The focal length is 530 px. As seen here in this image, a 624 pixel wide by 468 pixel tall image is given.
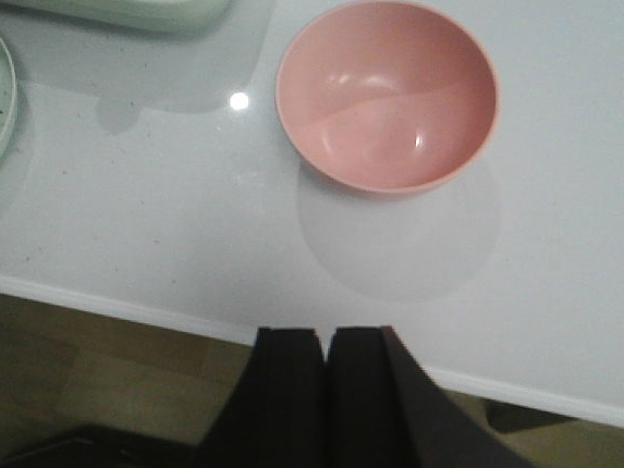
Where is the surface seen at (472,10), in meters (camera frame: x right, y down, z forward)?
(0.126, -0.176, 0.420)

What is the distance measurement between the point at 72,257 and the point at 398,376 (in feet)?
1.020

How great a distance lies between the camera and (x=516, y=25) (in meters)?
0.415

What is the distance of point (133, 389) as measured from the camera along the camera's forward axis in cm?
108.8

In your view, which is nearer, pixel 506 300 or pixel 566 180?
pixel 506 300

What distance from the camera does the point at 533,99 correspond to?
0.393 meters

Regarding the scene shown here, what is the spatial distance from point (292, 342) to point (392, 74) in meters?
0.318

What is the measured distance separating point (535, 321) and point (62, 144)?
1.107 ft

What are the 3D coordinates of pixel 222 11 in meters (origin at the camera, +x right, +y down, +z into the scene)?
(-0.063, -0.158, 0.380)

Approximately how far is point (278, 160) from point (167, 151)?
78mm

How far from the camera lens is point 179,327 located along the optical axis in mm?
337

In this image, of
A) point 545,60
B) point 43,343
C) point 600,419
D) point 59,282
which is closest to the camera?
point 600,419

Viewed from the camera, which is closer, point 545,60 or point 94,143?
point 94,143

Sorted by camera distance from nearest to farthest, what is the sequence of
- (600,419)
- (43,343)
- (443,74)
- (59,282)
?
1. (600,419)
2. (59,282)
3. (443,74)
4. (43,343)

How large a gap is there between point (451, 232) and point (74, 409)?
97.5 cm

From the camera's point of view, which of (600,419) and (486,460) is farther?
(600,419)

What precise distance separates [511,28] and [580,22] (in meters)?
0.056

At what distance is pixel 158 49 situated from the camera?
1.326 ft

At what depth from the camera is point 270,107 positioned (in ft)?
1.280

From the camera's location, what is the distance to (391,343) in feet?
0.331

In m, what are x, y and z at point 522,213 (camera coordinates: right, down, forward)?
(0.142, -0.014, 0.363)

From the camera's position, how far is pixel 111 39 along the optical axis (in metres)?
0.405

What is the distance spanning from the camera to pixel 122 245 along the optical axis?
0.353m
